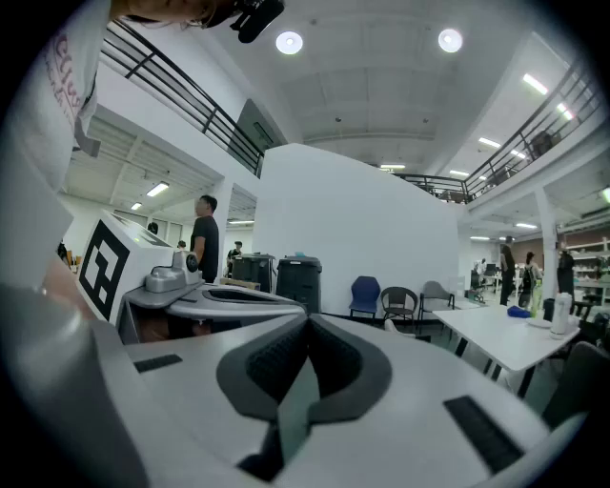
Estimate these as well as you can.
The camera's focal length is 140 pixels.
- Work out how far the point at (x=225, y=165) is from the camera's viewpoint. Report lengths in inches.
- It's 85.5 in away.
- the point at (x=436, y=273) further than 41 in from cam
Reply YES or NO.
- YES
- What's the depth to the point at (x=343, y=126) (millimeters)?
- Its depth is about 4726 mm.
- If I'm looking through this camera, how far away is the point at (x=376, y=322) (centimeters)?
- Maybe 212.8 cm.
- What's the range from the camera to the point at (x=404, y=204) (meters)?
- Maybe 2.204 m.
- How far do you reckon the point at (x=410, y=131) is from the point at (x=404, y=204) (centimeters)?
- ~465.6 cm
